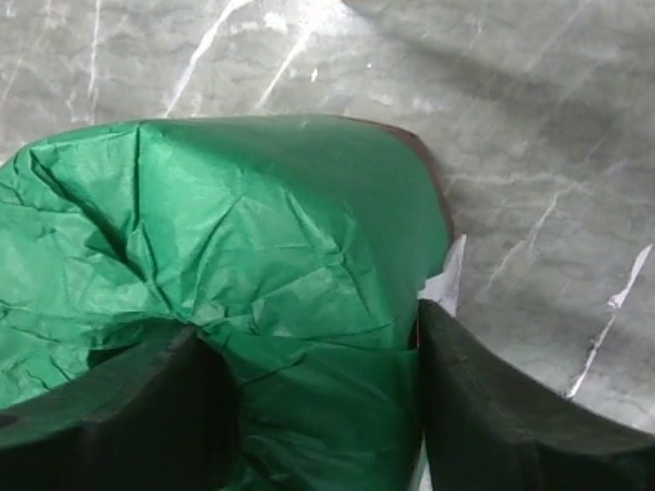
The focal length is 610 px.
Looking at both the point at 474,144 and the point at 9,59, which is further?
the point at 9,59

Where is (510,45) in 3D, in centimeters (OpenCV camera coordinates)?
(5.9, -6.4, 19.1)

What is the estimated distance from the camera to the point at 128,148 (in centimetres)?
12.0

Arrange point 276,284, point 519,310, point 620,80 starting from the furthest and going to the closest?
1. point 519,310
2. point 620,80
3. point 276,284

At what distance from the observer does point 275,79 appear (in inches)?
8.54

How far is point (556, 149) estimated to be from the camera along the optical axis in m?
0.194

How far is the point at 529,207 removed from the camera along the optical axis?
200mm

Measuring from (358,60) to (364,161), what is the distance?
7.2cm

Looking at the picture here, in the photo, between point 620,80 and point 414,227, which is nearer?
point 414,227

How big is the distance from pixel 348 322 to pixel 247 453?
0.034 metres

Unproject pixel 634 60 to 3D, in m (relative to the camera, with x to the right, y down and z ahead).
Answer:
(0.094, -0.057, 0.181)

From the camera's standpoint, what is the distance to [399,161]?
17.2 cm

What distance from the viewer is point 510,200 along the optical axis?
0.202 meters

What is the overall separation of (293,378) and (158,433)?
3.1cm

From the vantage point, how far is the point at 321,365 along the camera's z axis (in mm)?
113

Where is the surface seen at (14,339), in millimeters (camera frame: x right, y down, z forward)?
(-67, 20, 129)

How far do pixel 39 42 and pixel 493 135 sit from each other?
0.183 m

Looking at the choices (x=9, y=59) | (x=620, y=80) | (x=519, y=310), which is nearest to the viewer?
(x=620, y=80)

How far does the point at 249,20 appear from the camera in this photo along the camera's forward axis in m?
0.215

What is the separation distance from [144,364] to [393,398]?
0.046m

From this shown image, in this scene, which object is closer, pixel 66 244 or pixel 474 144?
pixel 66 244

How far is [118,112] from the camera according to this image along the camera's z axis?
240mm
